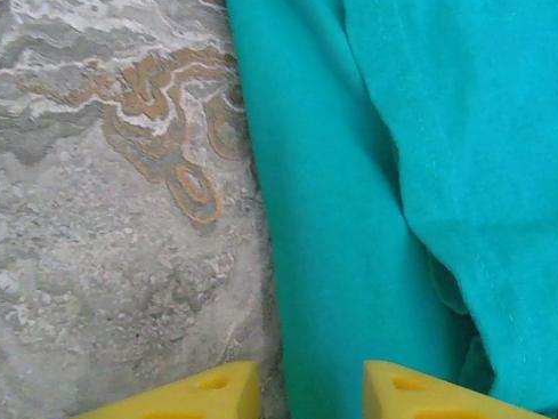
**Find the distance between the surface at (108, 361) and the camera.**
Roughly 4.0 in from the viewpoint.

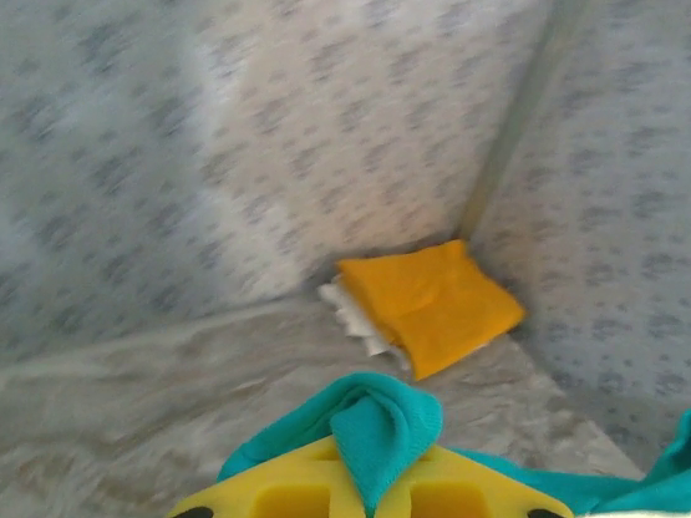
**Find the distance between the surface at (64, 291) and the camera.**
Roughly 22.5 in from the viewpoint.

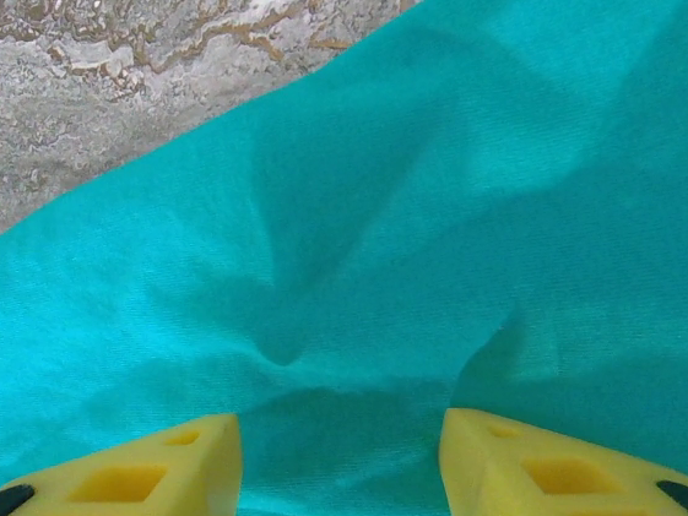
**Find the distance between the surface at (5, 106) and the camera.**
Roughly 5.3 in from the viewpoint.

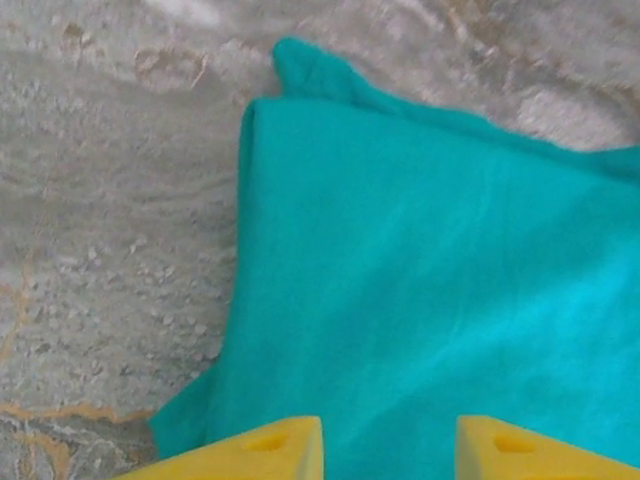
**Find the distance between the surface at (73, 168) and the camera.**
Roughly 6.9 in from the viewpoint.

